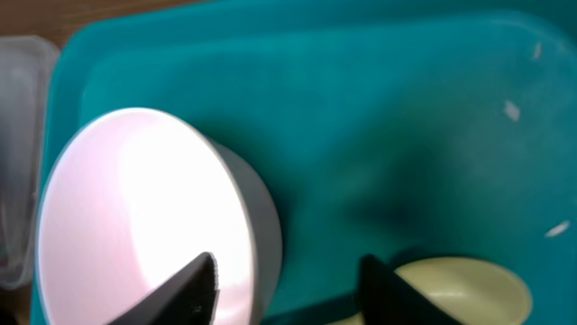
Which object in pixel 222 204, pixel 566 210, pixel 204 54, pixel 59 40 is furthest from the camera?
pixel 59 40

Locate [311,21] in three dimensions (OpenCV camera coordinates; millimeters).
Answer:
(12, -65, 135)

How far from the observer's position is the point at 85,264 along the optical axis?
0.139 metres

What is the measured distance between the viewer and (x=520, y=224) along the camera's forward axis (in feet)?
0.342

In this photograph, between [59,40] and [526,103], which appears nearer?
[526,103]

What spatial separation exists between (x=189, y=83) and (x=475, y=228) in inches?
6.08

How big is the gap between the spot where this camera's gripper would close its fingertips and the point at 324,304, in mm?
50

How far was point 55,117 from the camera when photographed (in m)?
0.201

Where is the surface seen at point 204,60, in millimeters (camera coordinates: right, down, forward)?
(-45, -56, 162)

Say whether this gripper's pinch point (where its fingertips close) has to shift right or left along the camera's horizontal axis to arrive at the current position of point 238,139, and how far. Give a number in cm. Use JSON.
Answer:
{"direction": "left", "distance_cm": 2.4}

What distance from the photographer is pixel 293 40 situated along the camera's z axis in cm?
14.1

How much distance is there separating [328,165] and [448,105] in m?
0.054

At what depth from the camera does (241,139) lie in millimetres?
151

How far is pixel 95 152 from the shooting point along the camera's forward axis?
131mm

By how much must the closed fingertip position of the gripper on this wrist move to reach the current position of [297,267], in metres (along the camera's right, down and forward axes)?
(0.005, 0.015, 0.042)

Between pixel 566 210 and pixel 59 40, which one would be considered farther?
pixel 59 40

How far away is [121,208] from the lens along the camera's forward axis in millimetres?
151

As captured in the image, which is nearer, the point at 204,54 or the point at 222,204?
the point at 222,204

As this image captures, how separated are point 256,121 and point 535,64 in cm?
11.4

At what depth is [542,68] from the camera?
103mm

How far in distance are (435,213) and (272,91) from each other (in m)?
0.090

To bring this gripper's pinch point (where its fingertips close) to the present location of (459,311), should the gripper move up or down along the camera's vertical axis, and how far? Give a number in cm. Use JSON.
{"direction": "down", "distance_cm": 2.2}

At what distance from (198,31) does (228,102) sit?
1.73 inches

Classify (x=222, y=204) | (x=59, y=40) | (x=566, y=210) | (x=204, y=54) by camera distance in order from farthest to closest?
1. (x=59, y=40)
2. (x=204, y=54)
3. (x=222, y=204)
4. (x=566, y=210)

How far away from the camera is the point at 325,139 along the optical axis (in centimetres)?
13.3

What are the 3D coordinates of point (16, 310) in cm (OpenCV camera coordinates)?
(-21.2, 11.7, 22.9)

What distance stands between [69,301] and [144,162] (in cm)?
7.1
